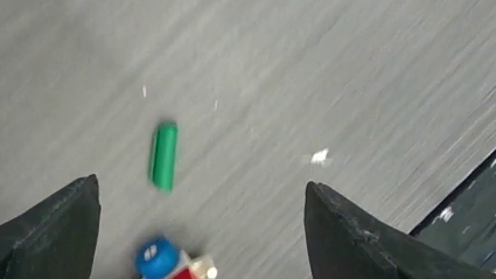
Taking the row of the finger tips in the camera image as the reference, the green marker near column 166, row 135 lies above it.
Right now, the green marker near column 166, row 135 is 6.5 inches from the gripper tips.
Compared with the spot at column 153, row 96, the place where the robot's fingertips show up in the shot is lower.
